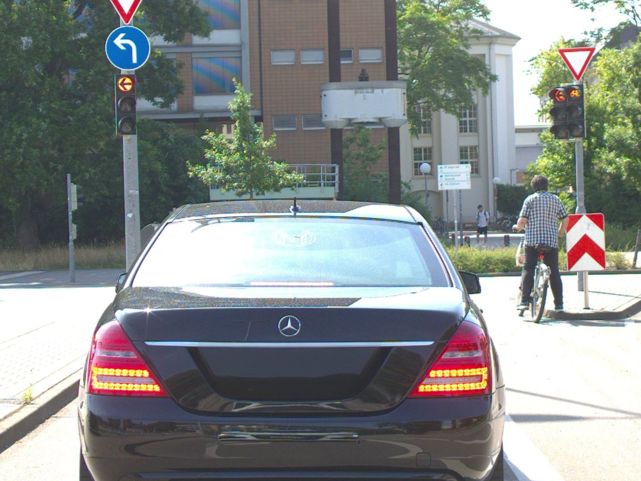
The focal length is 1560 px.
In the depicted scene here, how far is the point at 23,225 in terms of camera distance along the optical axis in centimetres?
7077

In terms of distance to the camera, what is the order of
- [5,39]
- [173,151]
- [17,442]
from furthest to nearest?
[173,151] > [5,39] > [17,442]

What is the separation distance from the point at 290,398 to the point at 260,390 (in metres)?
0.12

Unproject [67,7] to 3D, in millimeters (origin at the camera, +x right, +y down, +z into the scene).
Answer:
(-9733, -8875, 60084)

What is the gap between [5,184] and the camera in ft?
194

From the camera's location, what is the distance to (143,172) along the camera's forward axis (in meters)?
60.5

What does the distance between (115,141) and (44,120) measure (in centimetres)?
275

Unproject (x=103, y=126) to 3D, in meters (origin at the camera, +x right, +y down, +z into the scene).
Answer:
(-8.27, -4.33, 59.61)

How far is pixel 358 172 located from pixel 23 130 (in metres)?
17.8

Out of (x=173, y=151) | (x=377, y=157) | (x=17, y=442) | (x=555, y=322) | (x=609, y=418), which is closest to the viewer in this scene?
(x=17, y=442)

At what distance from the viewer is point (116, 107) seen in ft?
196

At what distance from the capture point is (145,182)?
6060 cm

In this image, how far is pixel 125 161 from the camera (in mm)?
60518

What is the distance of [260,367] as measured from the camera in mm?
6047

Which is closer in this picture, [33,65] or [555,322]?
[555,322]

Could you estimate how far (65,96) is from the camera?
2377 inches

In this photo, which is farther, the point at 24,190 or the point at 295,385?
the point at 24,190

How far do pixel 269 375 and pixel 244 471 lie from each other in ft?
1.24

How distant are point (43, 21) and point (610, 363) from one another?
46019 mm

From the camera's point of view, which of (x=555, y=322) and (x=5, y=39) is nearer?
(x=555, y=322)

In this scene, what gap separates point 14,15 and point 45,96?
399 cm

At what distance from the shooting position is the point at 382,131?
243 ft

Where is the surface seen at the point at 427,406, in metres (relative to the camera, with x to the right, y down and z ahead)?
(0.41, 0.64, 6.02)
